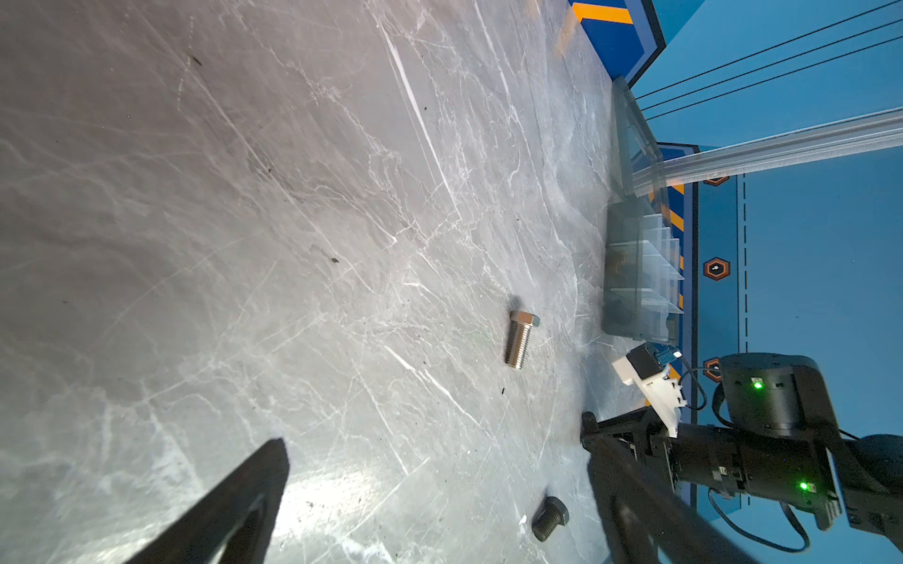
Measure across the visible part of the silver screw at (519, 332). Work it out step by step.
True size ~ 5.0 cm
Edges: (508, 366), (526, 312)
Size in the image = sqrt((526 - 508)**2 + (366 - 312)**2) = 57 px
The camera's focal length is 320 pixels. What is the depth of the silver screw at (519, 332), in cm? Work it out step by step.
Depth = focal length * true size / size in the image = 320 * 5.0 / 57 = 28.1 cm
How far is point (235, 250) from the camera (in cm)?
15.0
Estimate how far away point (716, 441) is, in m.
0.331
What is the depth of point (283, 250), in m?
0.164
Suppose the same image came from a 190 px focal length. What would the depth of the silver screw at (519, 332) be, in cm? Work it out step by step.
Depth = focal length * true size / size in the image = 190 * 5.0 / 57 = 16.7 cm
